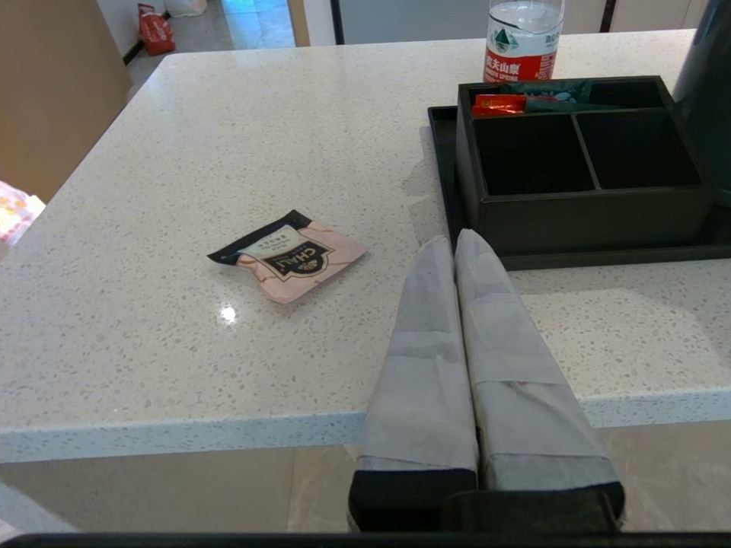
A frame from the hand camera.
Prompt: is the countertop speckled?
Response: Yes, it's speckled.

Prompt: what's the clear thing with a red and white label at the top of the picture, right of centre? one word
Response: Bottle

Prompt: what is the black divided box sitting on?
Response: The black divided box is sitting on a black tray.

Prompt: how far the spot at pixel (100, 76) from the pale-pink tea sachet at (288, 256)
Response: Around 2420 millimeters, point to point.

